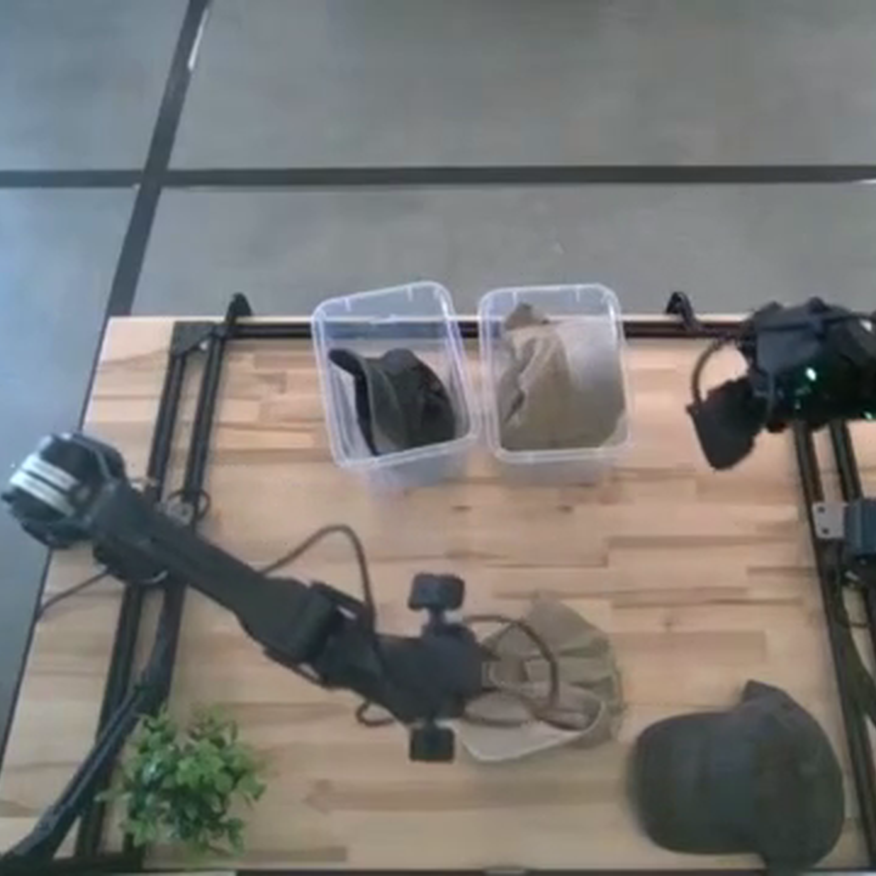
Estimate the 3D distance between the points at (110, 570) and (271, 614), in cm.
34.2
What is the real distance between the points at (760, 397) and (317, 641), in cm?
45.6
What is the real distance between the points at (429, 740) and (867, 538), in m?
0.547
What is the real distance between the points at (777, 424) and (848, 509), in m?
0.304
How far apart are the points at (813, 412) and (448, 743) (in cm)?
45.6
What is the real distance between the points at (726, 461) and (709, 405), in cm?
5.3
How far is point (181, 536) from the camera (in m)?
0.657
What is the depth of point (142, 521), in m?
0.645
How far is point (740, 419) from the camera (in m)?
0.690
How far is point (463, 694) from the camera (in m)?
0.774
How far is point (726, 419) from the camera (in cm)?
67.9
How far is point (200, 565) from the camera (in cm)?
66.0
